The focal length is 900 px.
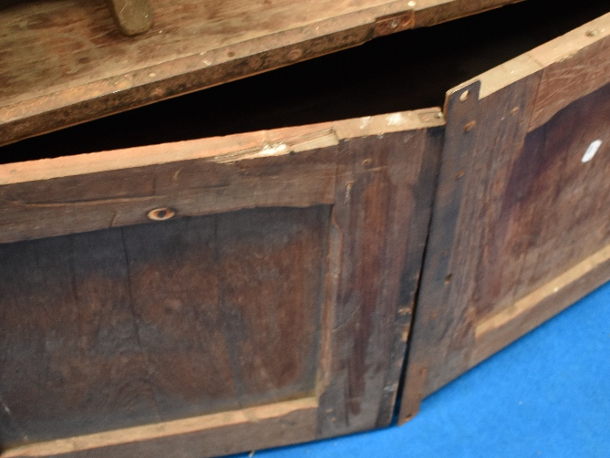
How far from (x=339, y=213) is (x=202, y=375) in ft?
1.31

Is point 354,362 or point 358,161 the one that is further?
point 354,362

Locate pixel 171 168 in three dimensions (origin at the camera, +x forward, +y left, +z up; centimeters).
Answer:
(106, 16, 7)

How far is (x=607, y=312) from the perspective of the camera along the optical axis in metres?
1.82

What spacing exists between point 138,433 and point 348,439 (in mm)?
390

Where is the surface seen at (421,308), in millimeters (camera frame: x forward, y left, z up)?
(1417, -184, -126)

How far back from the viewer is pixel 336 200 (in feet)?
3.80

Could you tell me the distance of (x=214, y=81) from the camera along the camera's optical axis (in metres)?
1.19

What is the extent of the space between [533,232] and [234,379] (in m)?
0.55

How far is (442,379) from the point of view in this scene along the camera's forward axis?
165cm

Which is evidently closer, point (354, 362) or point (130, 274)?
point (130, 274)

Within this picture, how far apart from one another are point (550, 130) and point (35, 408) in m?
0.89

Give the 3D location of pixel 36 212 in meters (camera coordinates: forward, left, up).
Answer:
(1.07, 0.32, 0.02)

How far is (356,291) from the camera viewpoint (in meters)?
1.32

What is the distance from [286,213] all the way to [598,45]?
1.57 ft

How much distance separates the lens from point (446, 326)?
1.51 meters

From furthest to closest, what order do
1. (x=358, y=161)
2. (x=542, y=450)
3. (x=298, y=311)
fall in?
1. (x=542, y=450)
2. (x=298, y=311)
3. (x=358, y=161)

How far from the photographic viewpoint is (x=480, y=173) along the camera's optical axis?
1242 millimetres

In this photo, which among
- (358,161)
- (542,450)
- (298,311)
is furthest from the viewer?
(542,450)

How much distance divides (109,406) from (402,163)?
634mm

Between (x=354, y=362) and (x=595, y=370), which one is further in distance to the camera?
(x=595, y=370)

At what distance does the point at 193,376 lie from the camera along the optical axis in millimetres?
1411

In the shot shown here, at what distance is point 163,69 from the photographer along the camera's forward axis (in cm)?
117
